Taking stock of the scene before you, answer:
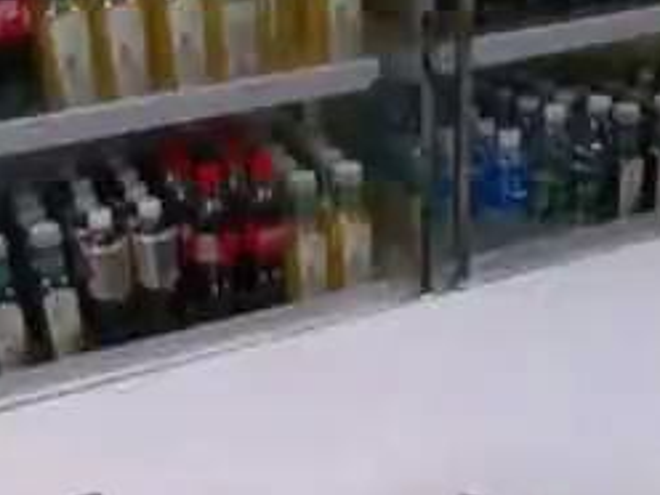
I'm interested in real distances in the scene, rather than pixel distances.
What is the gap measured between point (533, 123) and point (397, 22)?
337 mm

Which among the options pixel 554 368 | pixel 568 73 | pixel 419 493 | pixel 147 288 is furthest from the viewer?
pixel 568 73

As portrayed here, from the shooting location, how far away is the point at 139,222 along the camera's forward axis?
1.153m

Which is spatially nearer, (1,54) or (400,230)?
(1,54)

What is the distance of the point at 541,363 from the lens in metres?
0.382

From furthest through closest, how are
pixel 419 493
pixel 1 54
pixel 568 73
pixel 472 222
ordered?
pixel 568 73, pixel 472 222, pixel 1 54, pixel 419 493

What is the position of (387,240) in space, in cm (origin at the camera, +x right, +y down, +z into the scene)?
(8.1, -0.8, 132.7)

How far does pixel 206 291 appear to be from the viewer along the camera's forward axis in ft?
4.041

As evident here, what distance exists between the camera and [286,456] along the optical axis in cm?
32.8

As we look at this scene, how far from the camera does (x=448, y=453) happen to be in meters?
0.328

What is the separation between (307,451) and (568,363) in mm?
123

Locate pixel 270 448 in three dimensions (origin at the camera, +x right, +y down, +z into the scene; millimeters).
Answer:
(-23, 77, 334)

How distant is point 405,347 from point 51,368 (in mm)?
850

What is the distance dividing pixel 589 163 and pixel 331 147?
1.368ft

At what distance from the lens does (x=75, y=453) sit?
332mm

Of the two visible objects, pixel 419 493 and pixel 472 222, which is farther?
pixel 472 222

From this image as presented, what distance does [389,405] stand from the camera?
35.6cm

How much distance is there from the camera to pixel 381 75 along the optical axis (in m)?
1.223

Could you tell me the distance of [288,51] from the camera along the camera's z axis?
1.183 metres

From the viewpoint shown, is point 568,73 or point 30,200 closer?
point 30,200

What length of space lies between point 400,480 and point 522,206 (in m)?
1.130

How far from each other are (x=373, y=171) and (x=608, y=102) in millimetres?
400

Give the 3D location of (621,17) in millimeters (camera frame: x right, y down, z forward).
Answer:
(418, -332, 1348)
